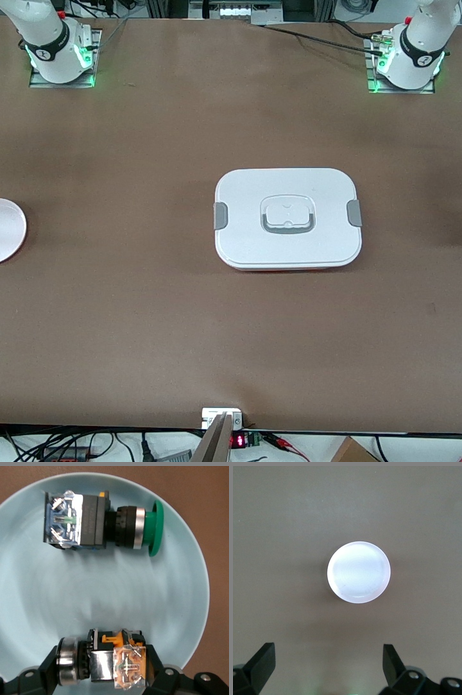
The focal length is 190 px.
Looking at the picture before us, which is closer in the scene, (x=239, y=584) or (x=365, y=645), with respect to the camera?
(x=239, y=584)

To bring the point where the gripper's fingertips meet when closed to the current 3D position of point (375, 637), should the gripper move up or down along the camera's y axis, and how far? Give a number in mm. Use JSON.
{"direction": "down", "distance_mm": 131}

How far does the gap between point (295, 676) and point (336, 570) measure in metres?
0.41

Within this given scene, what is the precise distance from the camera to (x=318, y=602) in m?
0.58

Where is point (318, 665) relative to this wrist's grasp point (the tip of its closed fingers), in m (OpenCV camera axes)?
(-0.085, 0.234, 0.472)

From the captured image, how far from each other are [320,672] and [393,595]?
370mm

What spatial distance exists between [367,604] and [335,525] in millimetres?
259

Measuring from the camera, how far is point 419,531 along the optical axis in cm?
53.6

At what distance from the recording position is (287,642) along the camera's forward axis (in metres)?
0.61

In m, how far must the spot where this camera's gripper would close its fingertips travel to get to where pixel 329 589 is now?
0.41

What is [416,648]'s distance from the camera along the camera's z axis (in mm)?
632

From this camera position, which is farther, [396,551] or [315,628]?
[315,628]

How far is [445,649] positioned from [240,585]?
706mm

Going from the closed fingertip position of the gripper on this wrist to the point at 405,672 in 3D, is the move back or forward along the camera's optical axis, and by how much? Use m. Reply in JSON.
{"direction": "back", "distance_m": 0.053}

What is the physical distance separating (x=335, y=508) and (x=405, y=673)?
48.2 centimetres

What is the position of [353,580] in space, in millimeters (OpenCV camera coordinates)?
(19, 1, 562)

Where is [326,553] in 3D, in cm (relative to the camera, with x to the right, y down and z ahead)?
(-6.1, -7.9, 54.1)

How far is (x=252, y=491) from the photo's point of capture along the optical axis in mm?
491

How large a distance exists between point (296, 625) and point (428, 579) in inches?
17.45

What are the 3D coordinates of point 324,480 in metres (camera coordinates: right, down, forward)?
(-0.062, -0.267, 0.493)

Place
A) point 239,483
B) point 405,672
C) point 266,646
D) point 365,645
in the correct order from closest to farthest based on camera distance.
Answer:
point 405,672 < point 266,646 < point 239,483 < point 365,645

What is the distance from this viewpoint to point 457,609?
60.2cm

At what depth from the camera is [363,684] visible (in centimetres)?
66.2

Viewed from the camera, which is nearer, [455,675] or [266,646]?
[266,646]

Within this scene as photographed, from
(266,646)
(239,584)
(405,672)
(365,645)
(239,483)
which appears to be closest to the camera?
(405,672)

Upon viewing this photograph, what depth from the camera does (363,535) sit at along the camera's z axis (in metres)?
0.53

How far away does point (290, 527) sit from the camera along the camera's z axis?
0.52m
